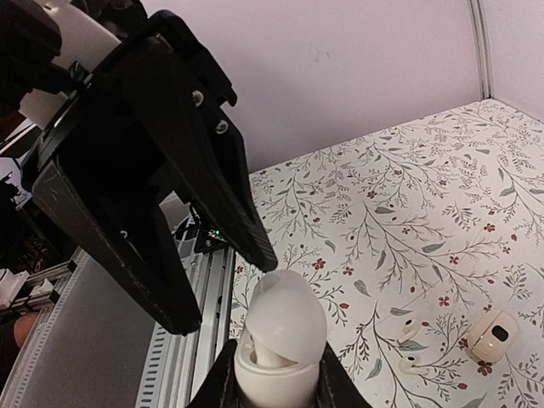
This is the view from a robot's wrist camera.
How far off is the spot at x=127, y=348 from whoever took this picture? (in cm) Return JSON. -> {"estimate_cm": 37.8}
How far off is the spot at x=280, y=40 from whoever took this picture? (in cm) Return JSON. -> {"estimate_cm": 58.8}
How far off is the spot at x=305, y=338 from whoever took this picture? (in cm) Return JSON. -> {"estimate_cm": 6.6}
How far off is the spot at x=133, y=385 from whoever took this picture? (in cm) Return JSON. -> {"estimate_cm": 31.7}
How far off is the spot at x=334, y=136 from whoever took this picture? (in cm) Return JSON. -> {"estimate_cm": 71.9}
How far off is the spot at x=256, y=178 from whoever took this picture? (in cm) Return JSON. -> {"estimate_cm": 67.2}
